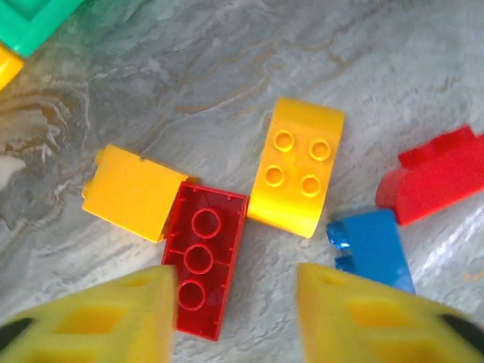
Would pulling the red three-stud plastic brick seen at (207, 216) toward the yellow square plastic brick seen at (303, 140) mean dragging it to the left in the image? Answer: No
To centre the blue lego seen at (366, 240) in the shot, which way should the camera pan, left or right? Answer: Right
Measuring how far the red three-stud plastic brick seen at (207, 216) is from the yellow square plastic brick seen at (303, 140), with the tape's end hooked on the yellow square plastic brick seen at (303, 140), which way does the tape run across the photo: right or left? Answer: Left
